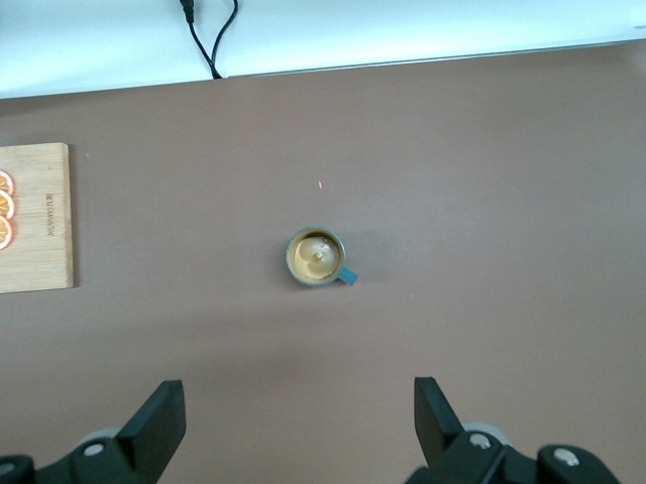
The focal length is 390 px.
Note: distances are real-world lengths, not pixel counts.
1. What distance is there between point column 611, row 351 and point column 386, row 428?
roughly 37.5 centimeters
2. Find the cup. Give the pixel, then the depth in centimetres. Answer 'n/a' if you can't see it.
column 316, row 259, 61.8 centimeters
